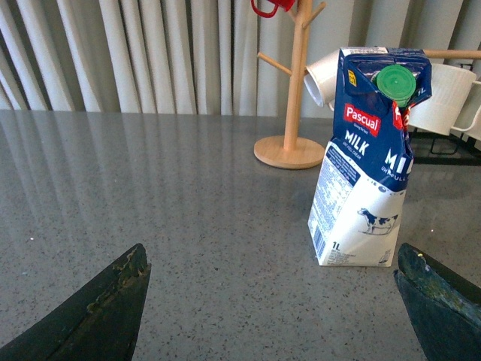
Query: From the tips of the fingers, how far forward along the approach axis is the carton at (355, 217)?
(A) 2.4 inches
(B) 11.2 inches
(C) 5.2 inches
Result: (C) 5.2 inches
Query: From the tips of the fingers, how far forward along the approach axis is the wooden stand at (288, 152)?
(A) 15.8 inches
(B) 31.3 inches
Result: (A) 15.8 inches
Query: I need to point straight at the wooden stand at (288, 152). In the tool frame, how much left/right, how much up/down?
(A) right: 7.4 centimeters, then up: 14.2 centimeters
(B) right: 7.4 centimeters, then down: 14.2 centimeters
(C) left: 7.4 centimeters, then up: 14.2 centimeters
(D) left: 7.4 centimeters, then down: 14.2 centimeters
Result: (B) right: 7.4 centimeters, then down: 14.2 centimeters
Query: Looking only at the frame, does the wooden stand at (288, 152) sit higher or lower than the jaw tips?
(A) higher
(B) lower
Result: (A) higher
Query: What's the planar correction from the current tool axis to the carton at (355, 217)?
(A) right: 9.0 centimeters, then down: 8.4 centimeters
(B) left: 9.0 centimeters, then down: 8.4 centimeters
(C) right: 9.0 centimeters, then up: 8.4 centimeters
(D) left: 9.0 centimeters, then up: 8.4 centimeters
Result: (A) right: 9.0 centimeters, then down: 8.4 centimeters
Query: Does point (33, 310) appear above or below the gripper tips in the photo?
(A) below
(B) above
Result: (A) below
